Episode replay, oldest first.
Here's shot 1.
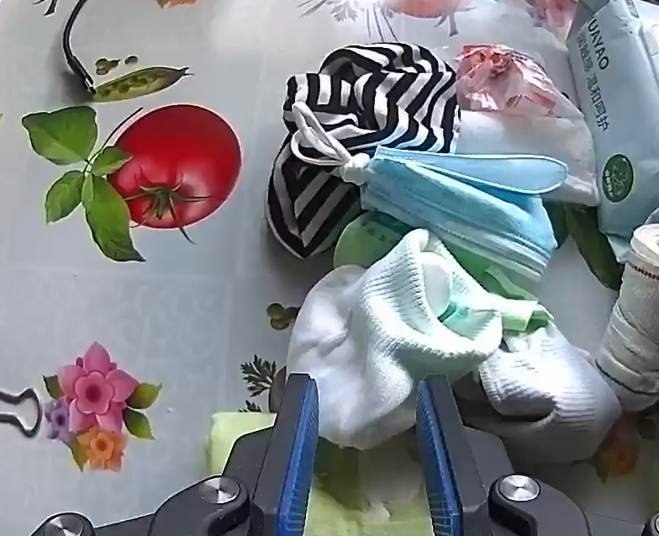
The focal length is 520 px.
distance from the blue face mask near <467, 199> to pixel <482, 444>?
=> That's roughly 0.114 m.
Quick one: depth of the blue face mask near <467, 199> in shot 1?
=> It's about 0.189 m away.
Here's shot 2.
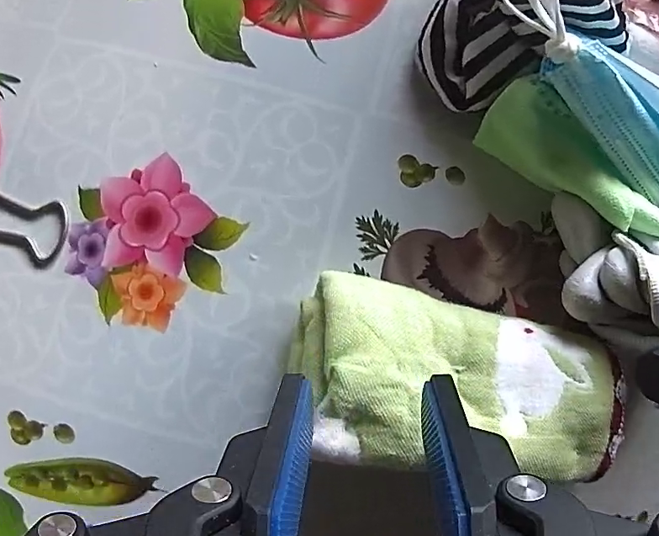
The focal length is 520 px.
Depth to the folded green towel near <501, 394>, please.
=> About 0.151 m from the camera.
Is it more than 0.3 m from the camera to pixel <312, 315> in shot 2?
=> No
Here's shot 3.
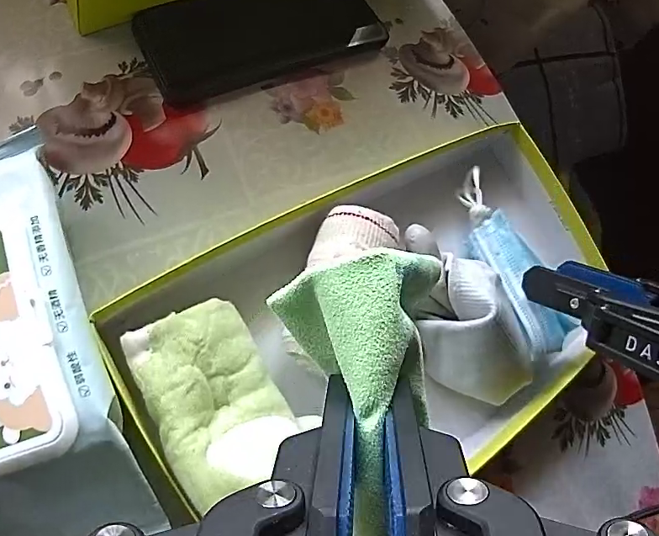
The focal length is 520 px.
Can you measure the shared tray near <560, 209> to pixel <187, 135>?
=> Roughly 0.238 m in a straight line.
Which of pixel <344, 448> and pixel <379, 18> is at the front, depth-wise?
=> Pixel <344, 448> is closer to the camera.
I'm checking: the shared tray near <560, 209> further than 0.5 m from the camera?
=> No
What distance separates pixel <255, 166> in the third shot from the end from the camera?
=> 0.246 m or so.
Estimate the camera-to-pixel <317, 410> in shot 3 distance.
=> 0.247 m, roughly.
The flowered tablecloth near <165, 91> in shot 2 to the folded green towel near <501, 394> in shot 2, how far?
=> Close to 0.151 m.
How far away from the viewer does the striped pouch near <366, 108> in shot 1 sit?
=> 0.203 m, roughly.
